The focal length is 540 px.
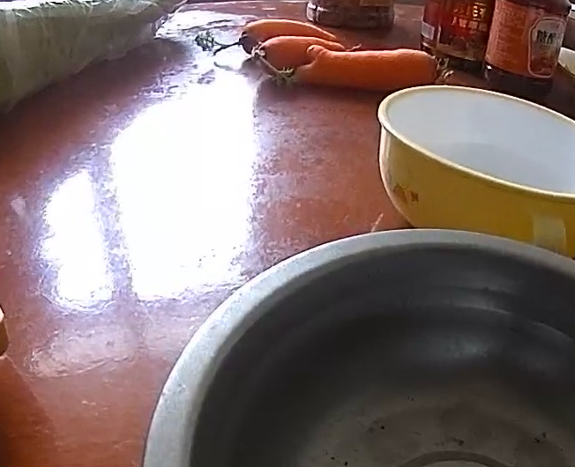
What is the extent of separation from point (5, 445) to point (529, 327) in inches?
6.37

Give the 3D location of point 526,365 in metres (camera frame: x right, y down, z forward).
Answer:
(0.071, 0.037, 0.146)

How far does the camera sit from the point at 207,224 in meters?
0.23

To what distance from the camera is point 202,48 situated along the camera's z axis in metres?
0.49

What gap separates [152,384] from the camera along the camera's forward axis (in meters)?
0.16

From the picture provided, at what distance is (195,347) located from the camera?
0.11 metres

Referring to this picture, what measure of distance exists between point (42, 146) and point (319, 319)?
9.98 inches

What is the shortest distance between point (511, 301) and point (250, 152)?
18.2 cm

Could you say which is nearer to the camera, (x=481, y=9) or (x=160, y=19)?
(x=481, y=9)

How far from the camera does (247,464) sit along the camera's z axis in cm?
11.2

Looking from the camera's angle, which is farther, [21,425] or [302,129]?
[302,129]

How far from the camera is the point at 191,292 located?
0.20 m

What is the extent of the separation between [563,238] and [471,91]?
0.12 metres

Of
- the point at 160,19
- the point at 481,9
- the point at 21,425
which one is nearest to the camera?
the point at 21,425

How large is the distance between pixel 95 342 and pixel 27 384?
0.03m

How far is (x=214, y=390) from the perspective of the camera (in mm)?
105

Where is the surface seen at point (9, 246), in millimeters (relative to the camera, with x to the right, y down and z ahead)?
(-127, 0, 225)

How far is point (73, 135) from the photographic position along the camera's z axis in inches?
12.71

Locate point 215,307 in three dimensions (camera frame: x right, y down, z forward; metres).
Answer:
(-0.026, 0.026, 0.191)

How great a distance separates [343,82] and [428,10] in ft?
0.53

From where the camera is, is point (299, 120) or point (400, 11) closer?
point (299, 120)

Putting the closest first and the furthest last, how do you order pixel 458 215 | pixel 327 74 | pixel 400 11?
1. pixel 458 215
2. pixel 327 74
3. pixel 400 11

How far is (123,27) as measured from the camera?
1.449ft
